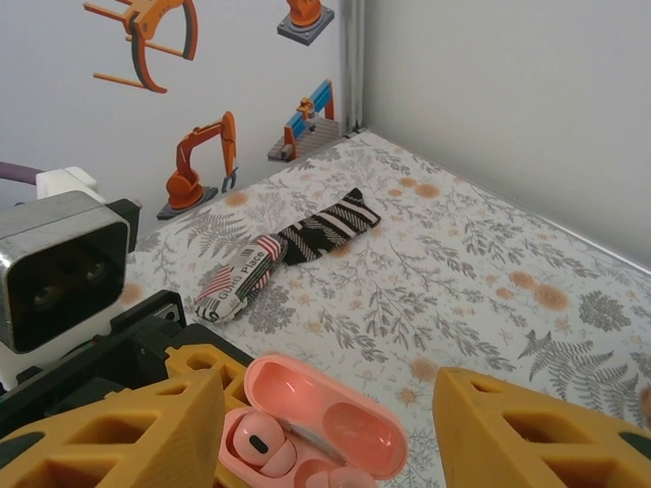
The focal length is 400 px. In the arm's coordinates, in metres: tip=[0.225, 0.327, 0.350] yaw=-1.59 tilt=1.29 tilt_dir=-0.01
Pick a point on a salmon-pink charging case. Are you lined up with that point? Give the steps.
Salmon-pink charging case: pixel (336, 427)
Going straight down, the gripper lands at: (337, 465)
Error right in the picture ~ 0.000 m
Error up in the picture ~ 0.010 m
Picture right, in the arm's axes = (cos(yaw), sin(yaw)) = (cos(-1.59), sin(-1.59)) = (-0.019, -1.000)
Picture up, in the arm's axes = (-sin(yaw), cos(yaw)) = (1.000, -0.019)
Move = error right * picture right + error up * picture up = 0.000 * (-0.019, -1.000) + 0.010 * (1.000, -0.019) = (0.010, 0.000) m
Target = tip + move = (0.225, 0.327) + (0.010, 0.000) = (0.235, 0.327) m
Distance to move = sqrt(0.010**2 + 0.000**2) = 0.010 m
Lined up (within 0.02 m)? 0.010 < 0.02, so yes
